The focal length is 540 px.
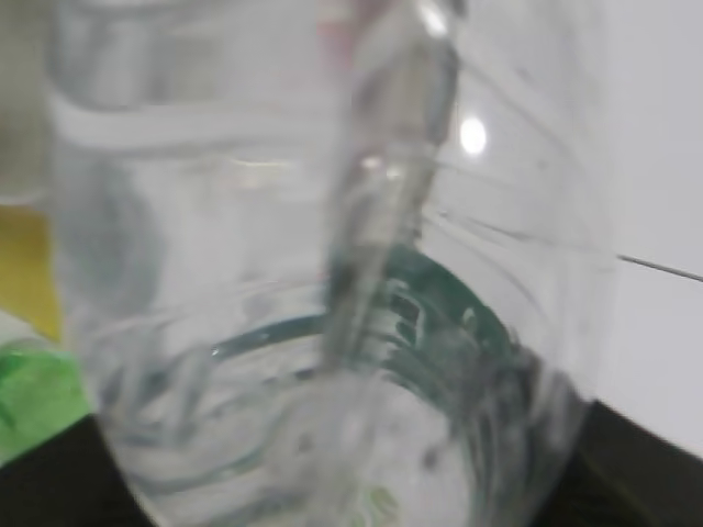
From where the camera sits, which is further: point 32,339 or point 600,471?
point 32,339

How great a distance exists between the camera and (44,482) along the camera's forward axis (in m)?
0.06

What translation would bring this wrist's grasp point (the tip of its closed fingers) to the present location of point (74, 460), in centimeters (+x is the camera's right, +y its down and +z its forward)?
(-3.4, 0.2, -5.2)

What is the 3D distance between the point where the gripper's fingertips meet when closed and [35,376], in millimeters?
240

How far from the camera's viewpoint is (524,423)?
3.16 inches

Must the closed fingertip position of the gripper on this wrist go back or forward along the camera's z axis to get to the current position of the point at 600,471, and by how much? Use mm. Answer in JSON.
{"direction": "back", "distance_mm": 57}

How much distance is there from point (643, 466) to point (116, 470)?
0.208ft

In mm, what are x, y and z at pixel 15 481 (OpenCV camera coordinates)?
(-40, 28, 64)

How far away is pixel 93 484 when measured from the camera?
6.3 cm

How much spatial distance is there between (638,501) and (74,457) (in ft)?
0.22

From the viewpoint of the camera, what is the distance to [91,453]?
0.07m

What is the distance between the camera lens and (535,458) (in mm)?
72

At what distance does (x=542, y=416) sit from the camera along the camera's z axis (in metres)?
0.08

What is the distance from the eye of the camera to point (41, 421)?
0.30 m

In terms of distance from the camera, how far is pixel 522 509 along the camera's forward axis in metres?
0.08

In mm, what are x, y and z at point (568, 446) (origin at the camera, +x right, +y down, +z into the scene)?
(28, 26, 70)

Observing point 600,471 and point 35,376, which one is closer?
point 600,471

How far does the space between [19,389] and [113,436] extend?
25.1 cm

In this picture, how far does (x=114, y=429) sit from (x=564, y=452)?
6.1cm

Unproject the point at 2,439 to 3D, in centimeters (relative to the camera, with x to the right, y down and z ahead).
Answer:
(-17.9, 10.0, 27.6)

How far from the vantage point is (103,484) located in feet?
0.21

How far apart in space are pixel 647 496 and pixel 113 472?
2.39 inches

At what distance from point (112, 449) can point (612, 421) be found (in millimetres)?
69
